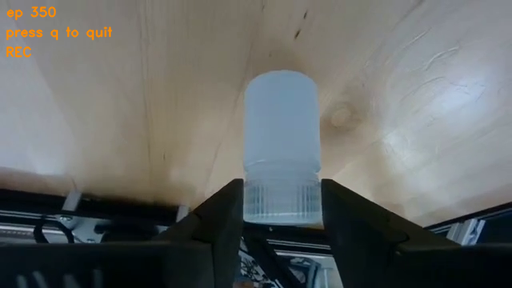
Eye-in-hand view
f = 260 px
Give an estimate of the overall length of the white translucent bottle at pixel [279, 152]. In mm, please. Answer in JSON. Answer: {"answer_mm": 64}
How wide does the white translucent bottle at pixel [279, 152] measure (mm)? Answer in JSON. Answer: {"answer_mm": 32}
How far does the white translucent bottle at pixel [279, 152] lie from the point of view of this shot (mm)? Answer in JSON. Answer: {"answer_mm": 99}
